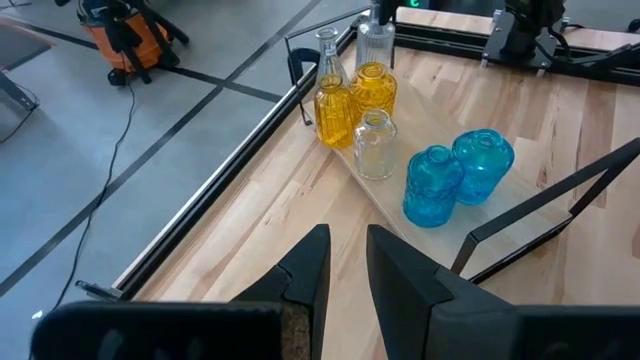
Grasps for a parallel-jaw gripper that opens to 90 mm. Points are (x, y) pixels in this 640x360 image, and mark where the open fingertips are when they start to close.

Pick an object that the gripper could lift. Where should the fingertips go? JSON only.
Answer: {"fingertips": [[397, 171], [471, 186]]}

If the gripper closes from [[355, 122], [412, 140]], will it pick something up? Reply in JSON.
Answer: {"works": true}

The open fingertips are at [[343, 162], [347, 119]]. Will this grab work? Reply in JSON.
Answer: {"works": false, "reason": "misses"}

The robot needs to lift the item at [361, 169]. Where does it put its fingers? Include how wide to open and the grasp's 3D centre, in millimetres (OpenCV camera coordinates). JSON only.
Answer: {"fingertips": [[347, 138], [404, 137]], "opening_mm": 76, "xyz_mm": [72, -60, 440]}

